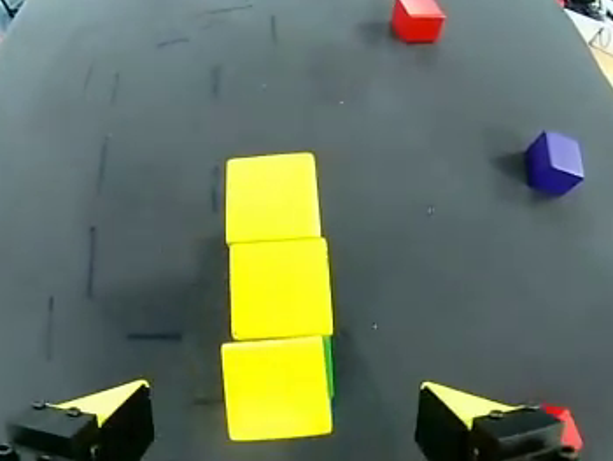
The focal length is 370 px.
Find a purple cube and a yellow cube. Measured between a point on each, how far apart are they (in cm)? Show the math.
Purple cube: pixel (556, 170), depth ≈ 18.1 cm
Yellow cube: pixel (275, 381), depth ≈ 10.6 cm
Offset in the image plane ≈ 19.6 cm
Depth offset = 18.1 - 10.6 = 7.5 cm
Total distance = √(offset in the image plane² + depth offset²) = √(19.6² + 7.5²) = 21.0 cm
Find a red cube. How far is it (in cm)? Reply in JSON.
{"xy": [415, 18], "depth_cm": 22.2}
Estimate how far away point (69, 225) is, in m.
0.223
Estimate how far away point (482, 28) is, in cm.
25.3
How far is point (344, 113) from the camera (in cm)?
23.1
